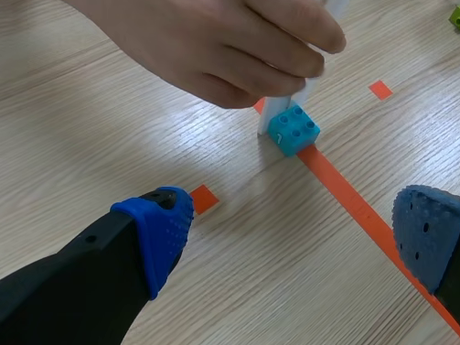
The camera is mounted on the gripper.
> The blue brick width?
About 35 millimetres.
